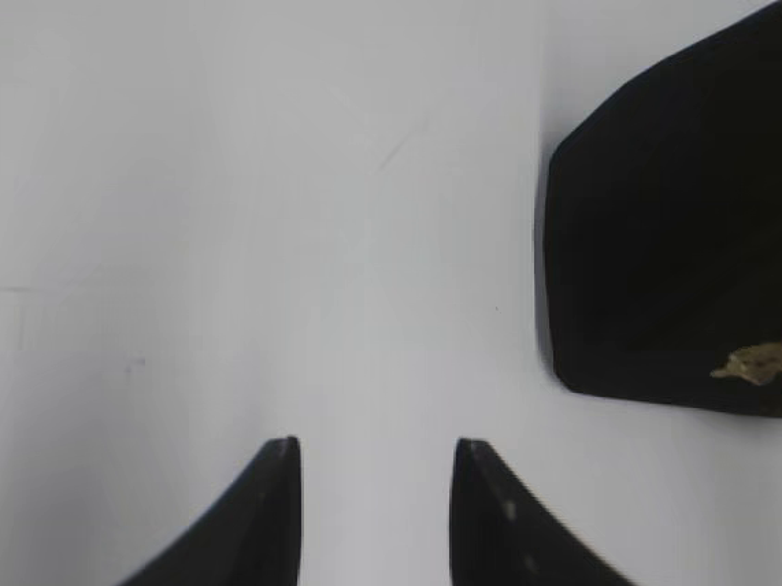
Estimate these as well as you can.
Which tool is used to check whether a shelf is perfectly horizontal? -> A spirit level
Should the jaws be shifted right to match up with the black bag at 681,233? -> yes
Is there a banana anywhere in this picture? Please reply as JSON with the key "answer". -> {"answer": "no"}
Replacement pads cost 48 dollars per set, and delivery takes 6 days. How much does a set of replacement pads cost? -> A set of replacement pads costs 48 dollars.
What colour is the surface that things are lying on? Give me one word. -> White
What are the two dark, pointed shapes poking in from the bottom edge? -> They are the fingers of the gripper.
